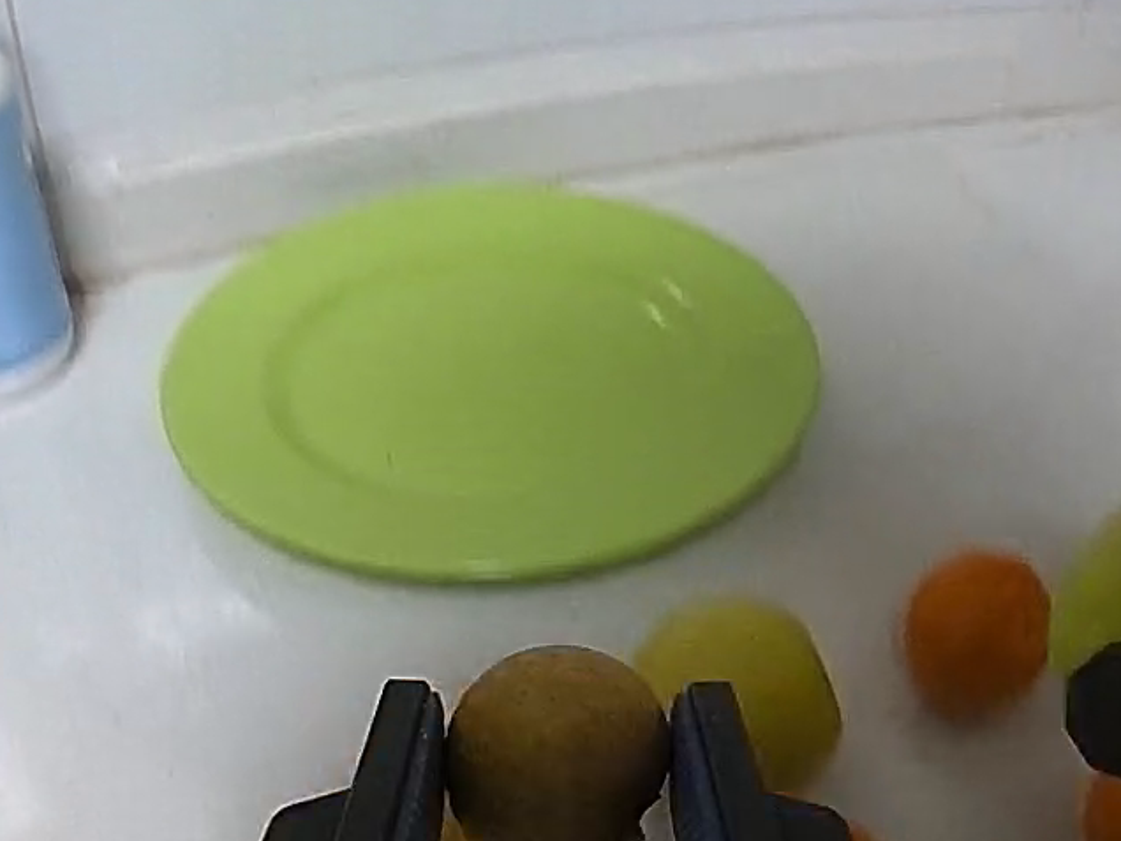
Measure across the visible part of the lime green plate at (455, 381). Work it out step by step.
Actual size ≈ 21.9 cm
Edge pixels: (161, 410), (816, 356)
Size in pixels = √((816 - 161)² + (410 - 356)²) = 657 px
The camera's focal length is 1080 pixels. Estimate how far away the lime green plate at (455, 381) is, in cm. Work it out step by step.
Distance = focal length · actual size / size in pixels = 1080 · 21.9 / 657 = 36.0 cm
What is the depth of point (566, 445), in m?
0.346
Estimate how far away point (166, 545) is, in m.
0.317
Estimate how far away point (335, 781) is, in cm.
25.3
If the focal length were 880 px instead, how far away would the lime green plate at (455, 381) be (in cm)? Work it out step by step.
Distance = focal length · actual size / size in pixels = 880 · 21.9 / 657 = 29.3 cm
